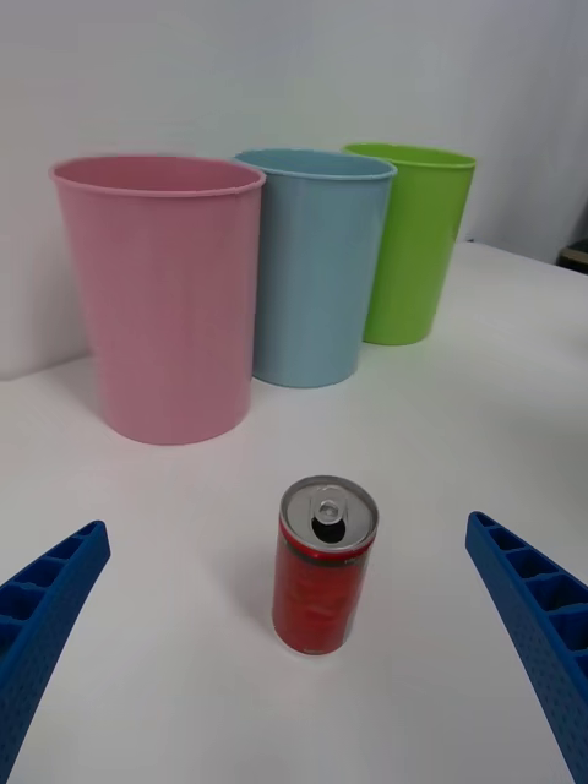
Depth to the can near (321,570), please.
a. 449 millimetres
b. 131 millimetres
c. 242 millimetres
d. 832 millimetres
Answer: c. 242 millimetres
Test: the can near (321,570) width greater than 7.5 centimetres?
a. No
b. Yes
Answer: a. No
